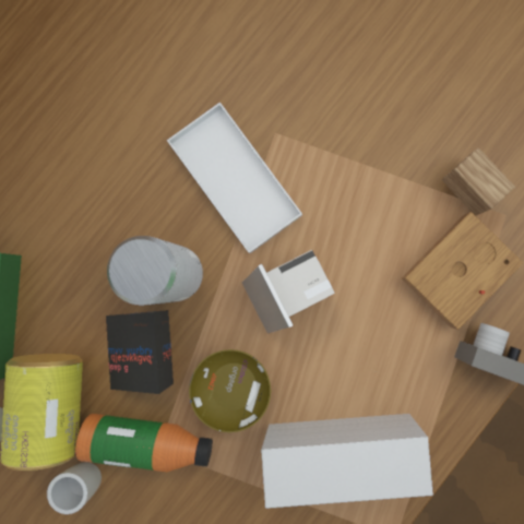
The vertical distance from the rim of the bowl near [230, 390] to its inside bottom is 0.024 m.
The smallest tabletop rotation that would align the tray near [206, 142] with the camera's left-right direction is 54°.
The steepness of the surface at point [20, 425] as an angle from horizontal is 5°.
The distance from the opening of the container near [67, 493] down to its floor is 0.033 m.
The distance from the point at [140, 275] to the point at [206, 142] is 0.206 m.
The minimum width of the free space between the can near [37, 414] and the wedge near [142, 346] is 0.028 m.
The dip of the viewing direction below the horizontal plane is 84°.
